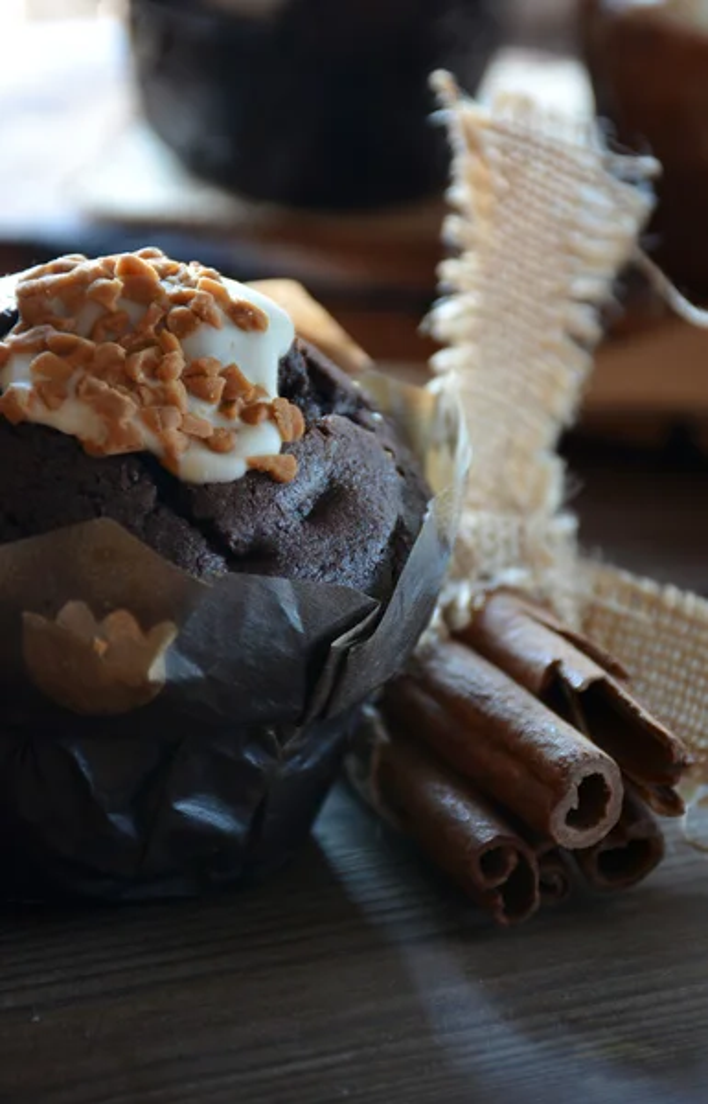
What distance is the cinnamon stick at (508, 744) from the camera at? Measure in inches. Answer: 14.9 in or so.
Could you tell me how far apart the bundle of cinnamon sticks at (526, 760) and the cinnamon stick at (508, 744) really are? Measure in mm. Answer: 6 mm or so.
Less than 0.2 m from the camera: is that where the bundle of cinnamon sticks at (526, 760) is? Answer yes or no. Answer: no
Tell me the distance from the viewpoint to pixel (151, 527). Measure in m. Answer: It's about 0.349 m away.
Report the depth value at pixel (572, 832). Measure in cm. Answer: Its depth is about 36.8 cm.
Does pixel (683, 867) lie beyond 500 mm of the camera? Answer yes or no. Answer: no
